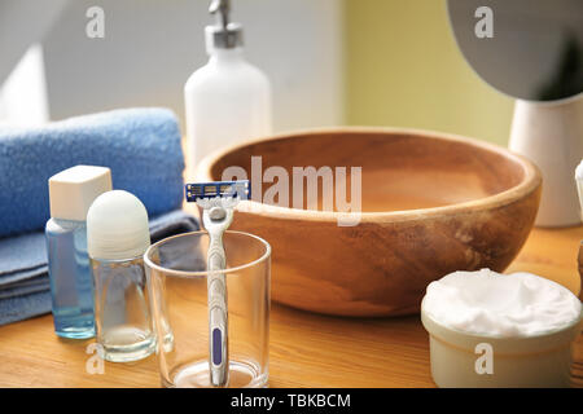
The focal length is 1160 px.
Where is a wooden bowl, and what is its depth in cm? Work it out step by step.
Location: (394, 221)
Edge pixels: (233, 227), (537, 206)
Span in the image = √((537 - 233)² + (227 - 206)²) = 305 px
Real span ≈ 21.4 cm
Distance from the camera = focal length × real span / span in the image = 1160 × 21.4 / 305 = 81.4 cm
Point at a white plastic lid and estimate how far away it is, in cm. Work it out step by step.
Location: (117, 227)
Edge pixels: (114, 259), (119, 190)
Span in the image = √((119 - 114)² + (259 - 190)²) = 69 px
Real span ≈ 4.6 cm
Distance from the camera = focal length × real span / span in the image = 1160 × 4.6 / 69 = 77.3 cm
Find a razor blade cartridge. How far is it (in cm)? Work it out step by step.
Location: (218, 190)
Edge pixels: (187, 192), (250, 188)
Span in the image = √((250 - 187)² + (192 - 188)²) = 63 px
Real span ≈ 4.1 cm
Distance from the camera = focal length × real span / span in the image = 1160 × 4.1 / 63 = 75.5 cm
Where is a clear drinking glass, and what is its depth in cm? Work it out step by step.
Location: (193, 309)
Edge pixels: (201, 232), (227, 386)
Span in the image = √((227 - 201)² + (386 - 232)²) = 156 px
Real span ≈ 10.2 cm
Distance from the camera = focal length × real span / span in the image = 1160 × 10.2 / 156 = 75.8 cm
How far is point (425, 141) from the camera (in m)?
1.015
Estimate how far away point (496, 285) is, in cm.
76.3
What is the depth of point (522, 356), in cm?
71.7
